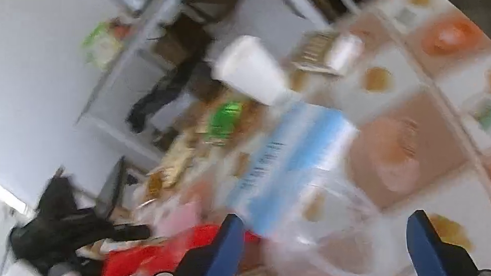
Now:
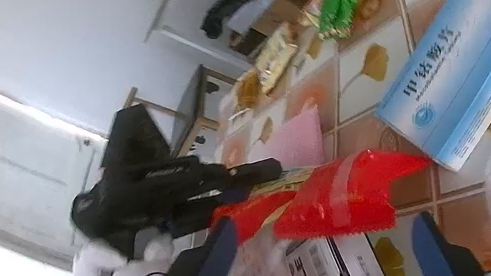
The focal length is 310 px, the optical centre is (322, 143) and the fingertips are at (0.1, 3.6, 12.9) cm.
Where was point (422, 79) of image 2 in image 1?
[256, 178]
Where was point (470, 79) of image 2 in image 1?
[285, 178]
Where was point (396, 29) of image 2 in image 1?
[258, 140]
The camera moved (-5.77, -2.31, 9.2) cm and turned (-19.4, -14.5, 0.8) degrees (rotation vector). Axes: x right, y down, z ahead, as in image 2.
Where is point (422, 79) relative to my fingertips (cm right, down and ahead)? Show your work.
In image 1: (256, 178)
Lens distortion: too large to triangulate
Depth by eye: about 20.3 cm
Right of the camera: about 6.9 cm
Down from the camera: about -4.4 cm
Offset = (right, down, depth) - fingertips = (6.9, -4.4, 20.3) - (0.1, 3.6, 12.9) = (6.8, -8.0, 7.4) cm
Between the fingers? no
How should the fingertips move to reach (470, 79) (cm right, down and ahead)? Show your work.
In image 1: (285, 178)
Lens distortion: too large to triangulate
Depth by eye: about 17.4 cm
Right of the camera: about 9.2 cm
Down from the camera: about -4.0 cm
Offset = (right, down, depth) - fingertips = (9.2, -4.0, 17.4) - (0.1, 3.6, 12.9) = (9.1, -7.6, 4.5) cm
Between the fingers? no
